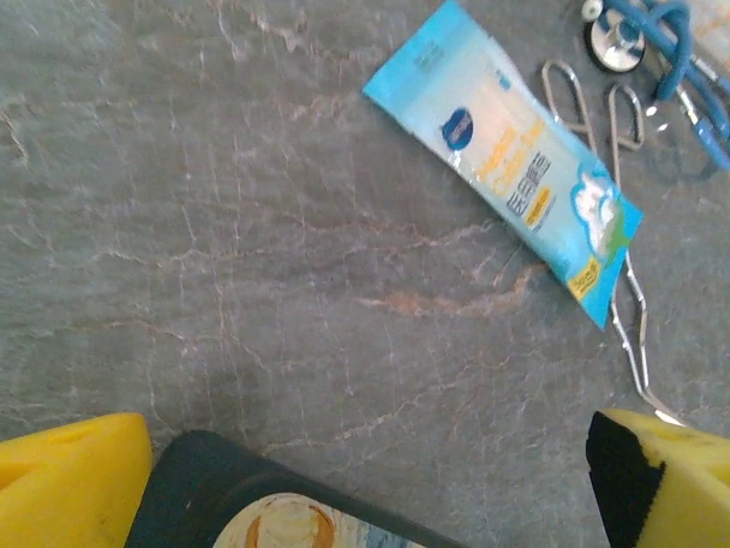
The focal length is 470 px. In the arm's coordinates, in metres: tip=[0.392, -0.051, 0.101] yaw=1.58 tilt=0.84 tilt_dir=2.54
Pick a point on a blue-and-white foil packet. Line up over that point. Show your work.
Blue-and-white foil packet: at (452, 85)
Going straight down, the gripper lands at: (234, 403)
Offset right in the picture ≈ 0.099 m
Offset up in the picture ≈ 0.147 m
Picture right, in the arm's axes = (cos(yaw), sin(yaw)) = (cos(1.58), sin(1.58)) = (-0.009, 1.000)
Picture up, in the arm's axes = (-sin(yaw), cos(yaw)) = (-1.000, -0.009)
Move = offset right × picture right + offset up × picture up = 0.099 × (-0.009, 1.000) + 0.147 × (-1.000, -0.009) = (-0.148, 0.098) m
New position = tip + move = (0.392, -0.051) + (-0.148, 0.098) = (0.244, 0.047) m
Distance to move = √((-0.148)² + 0.098²) = 0.178 m
Lined up already (within 0.02 m)? 0.178 ≥ 0.02, so no
